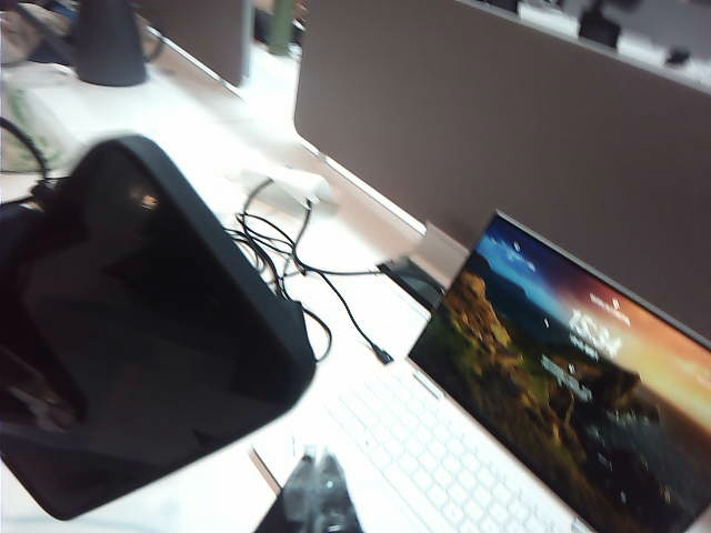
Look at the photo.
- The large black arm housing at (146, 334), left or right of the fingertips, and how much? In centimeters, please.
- left 5 centimetres
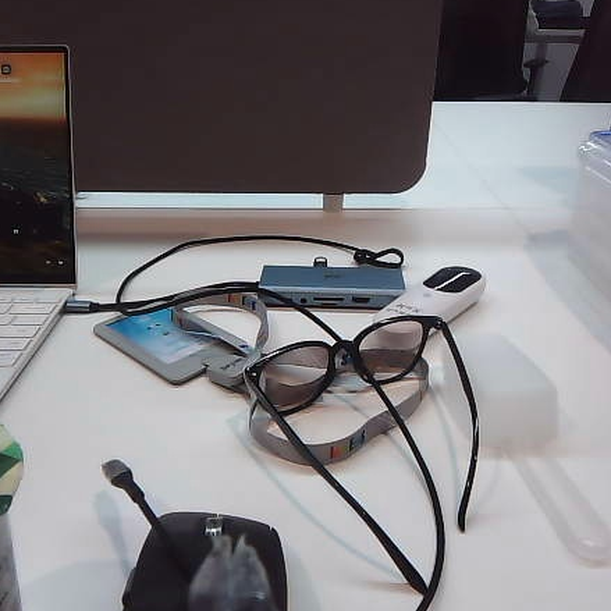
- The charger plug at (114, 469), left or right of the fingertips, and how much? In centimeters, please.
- left 7 centimetres
